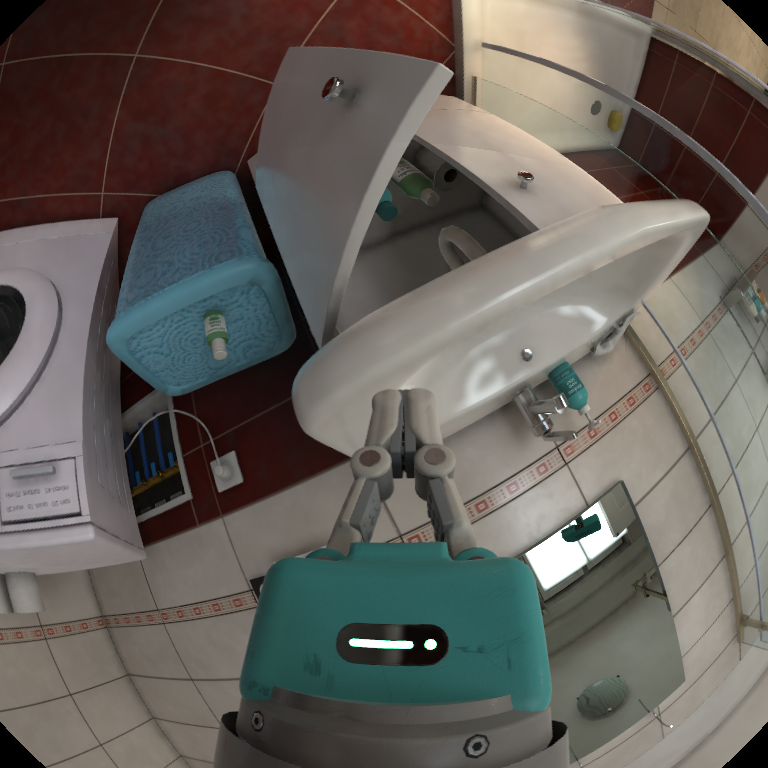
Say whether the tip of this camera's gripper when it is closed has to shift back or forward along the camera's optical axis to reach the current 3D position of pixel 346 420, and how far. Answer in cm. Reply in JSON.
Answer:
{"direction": "forward", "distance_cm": 14.3}

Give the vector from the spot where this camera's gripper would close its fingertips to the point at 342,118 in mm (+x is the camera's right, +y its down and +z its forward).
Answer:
(-46, -258, 89)

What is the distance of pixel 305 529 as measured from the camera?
62.1 centimetres

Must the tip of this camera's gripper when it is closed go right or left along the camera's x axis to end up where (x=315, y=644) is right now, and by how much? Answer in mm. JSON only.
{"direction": "left", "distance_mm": 20}

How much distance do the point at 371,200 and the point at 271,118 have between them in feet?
1.31

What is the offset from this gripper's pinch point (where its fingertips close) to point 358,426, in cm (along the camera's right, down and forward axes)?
(-3.2, 2.7, 17.6)

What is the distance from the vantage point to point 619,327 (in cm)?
53.0

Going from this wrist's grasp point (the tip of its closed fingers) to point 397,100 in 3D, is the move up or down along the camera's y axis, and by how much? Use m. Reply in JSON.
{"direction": "up", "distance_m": 0.217}

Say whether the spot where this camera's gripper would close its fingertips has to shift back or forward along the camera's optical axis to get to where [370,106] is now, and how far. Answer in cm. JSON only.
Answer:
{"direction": "forward", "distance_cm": 5.7}

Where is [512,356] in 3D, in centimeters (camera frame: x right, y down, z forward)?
(24.2, -5.2, 54.6)

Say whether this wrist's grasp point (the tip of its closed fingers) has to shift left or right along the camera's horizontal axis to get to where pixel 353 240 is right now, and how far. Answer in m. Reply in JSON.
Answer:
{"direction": "left", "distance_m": 0.034}

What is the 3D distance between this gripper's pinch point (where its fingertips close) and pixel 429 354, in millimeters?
107

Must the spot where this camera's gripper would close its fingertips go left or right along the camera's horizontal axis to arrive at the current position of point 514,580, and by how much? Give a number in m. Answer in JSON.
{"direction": "right", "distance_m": 0.017}

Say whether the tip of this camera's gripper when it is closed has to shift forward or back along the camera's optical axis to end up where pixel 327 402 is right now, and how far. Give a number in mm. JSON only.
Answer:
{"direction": "forward", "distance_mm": 99}

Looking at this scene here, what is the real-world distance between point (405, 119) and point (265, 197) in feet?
1.38

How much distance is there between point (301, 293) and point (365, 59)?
0.961 feet

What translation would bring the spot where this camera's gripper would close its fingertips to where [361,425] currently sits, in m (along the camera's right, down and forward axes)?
(-0.030, 0.026, 0.178)

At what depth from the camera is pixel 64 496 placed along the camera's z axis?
0.25m

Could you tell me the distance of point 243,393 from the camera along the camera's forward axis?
0.76 meters

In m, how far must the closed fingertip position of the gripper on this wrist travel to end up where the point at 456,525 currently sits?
0.05
